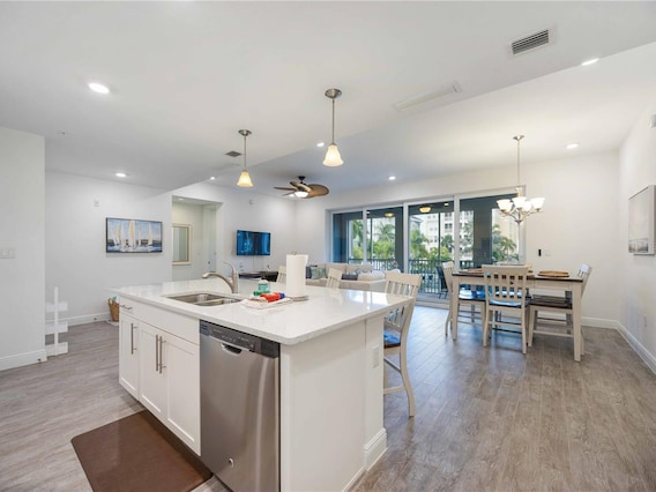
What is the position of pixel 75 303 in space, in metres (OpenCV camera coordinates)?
(-4.20, 0.95, 4.78)

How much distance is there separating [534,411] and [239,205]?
666 centimetres

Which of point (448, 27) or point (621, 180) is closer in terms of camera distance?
point (448, 27)

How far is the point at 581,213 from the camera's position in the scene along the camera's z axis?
485 cm

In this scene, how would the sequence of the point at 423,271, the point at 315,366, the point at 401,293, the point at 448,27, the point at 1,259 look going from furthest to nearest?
the point at 423,271 > the point at 1,259 > the point at 401,293 > the point at 448,27 > the point at 315,366

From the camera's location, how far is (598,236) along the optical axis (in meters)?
4.70

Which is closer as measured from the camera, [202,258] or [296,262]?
[296,262]

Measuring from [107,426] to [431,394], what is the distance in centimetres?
253

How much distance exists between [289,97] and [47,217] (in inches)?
183

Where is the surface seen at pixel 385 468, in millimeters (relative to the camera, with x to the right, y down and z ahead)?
(331, 1292, 1701)

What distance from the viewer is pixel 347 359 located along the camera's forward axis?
61.3 inches

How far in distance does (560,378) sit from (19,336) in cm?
560

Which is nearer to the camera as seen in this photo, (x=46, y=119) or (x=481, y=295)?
(x=46, y=119)

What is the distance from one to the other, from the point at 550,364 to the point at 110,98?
4.97 metres

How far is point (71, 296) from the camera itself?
474 cm

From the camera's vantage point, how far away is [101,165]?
4.29m

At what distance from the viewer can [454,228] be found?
6264 mm

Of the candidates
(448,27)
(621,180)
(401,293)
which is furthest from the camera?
(621,180)

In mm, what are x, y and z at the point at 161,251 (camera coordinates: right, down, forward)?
(-3389, 107, 5867)

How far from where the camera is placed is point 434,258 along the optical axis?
22.0ft

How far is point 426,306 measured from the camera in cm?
660

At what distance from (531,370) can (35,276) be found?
215 inches

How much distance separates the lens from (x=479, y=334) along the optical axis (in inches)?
170
